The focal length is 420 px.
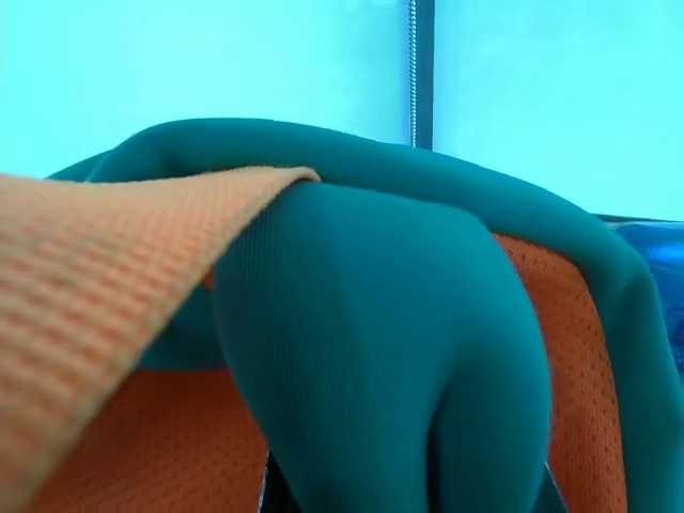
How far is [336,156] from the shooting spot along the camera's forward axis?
0.081m

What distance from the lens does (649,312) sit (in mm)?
89

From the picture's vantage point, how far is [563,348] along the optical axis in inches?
3.58

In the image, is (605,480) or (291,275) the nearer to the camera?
(291,275)

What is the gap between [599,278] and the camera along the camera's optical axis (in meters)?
0.090

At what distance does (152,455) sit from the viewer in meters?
0.099

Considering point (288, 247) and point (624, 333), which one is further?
point (624, 333)

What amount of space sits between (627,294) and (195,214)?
3.50 inches

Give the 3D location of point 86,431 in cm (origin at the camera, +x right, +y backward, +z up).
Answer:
(-6.0, -10.0, -4.2)

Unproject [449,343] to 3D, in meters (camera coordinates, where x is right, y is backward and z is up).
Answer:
(0.017, -0.062, -0.013)

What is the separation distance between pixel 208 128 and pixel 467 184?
0.053 meters

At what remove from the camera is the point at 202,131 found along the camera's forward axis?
0.084 m

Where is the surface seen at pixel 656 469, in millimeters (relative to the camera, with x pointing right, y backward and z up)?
(68, -88, -45)

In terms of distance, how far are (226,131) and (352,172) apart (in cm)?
2.6

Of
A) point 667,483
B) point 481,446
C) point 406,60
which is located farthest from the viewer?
point 406,60

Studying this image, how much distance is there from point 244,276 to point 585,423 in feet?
0.264

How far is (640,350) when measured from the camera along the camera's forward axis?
90 mm

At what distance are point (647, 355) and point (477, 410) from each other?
0.054 meters

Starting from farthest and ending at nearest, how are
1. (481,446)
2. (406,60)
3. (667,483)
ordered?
(406,60) > (667,483) > (481,446)

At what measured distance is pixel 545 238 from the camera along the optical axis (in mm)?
88

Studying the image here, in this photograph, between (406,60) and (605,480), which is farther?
(406,60)

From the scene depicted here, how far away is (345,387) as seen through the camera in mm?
58
